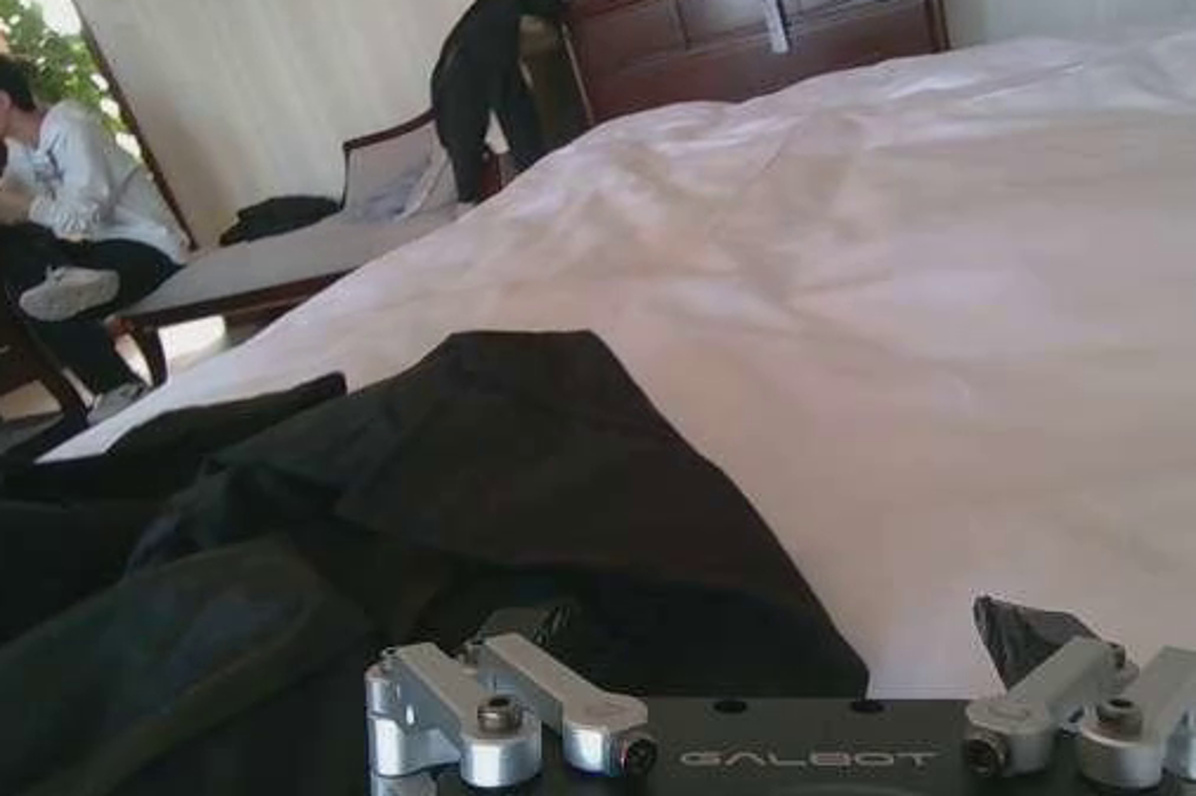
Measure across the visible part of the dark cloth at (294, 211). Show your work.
Real span ≈ 43.4 cm
Opposite edges: (231, 227), (336, 201)
Span in the image = √((336 − 231)² + (227 − 201)²) = 108 px
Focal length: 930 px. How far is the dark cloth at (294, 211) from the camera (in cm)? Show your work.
Distance = focal length × real span / span in the image = 930 × 43.4 / 108 = 373.7 cm
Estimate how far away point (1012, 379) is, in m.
0.358
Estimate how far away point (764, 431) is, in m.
0.373
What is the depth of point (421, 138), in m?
3.534
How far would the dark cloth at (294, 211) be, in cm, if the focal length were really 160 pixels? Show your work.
Distance = focal length × real span / span in the image = 160 × 43.4 / 108 = 64.3 cm
